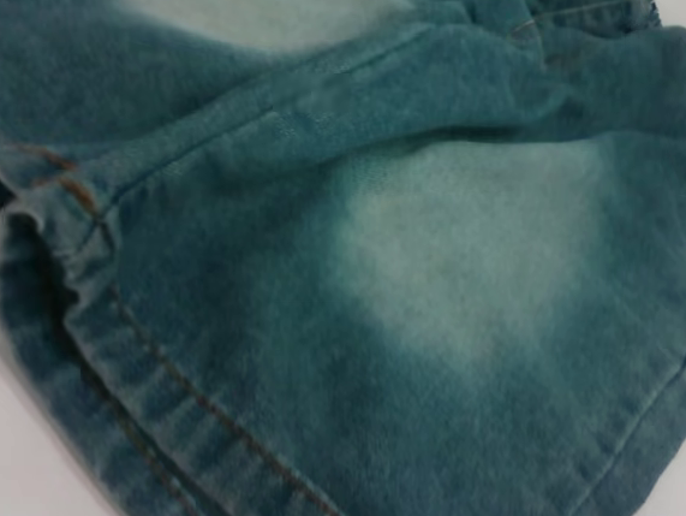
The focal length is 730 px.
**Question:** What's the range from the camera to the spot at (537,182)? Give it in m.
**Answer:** Somewhere near 0.321 m.

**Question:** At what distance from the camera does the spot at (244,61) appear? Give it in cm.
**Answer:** Depth: 25.9 cm.

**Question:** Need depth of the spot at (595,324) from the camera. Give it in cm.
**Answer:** Somewhere near 29.9 cm.

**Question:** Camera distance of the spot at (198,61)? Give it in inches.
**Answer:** About 9.8 in from the camera.

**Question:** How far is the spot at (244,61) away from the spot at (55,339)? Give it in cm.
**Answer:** The distance is about 12.4 cm.

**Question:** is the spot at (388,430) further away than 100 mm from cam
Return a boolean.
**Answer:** true

